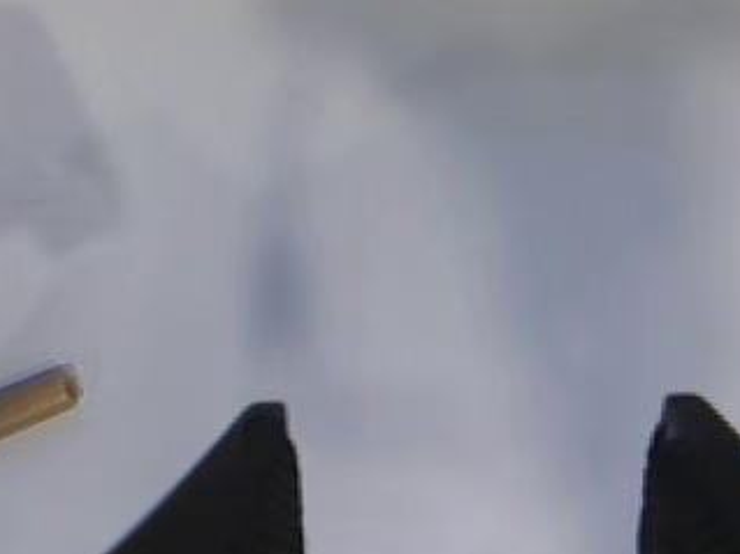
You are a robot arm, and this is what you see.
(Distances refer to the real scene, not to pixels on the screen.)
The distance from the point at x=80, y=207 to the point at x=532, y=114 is 6.2 inches.
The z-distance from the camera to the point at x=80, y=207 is 15.6 inches.
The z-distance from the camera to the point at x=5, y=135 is 15.7 inches.
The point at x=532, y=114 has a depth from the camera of 15.1 inches.
